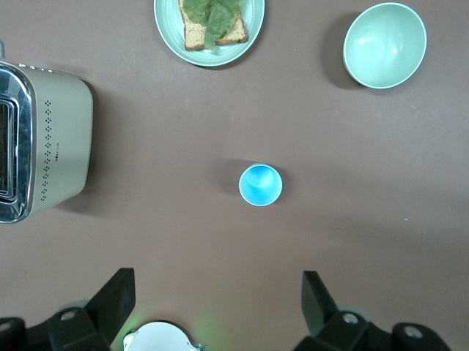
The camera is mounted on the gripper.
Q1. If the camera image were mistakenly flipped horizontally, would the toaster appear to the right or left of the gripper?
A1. Right.

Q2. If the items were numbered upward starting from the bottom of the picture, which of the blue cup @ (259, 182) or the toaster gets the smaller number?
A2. The blue cup.

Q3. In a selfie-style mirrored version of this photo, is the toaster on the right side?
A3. Yes.

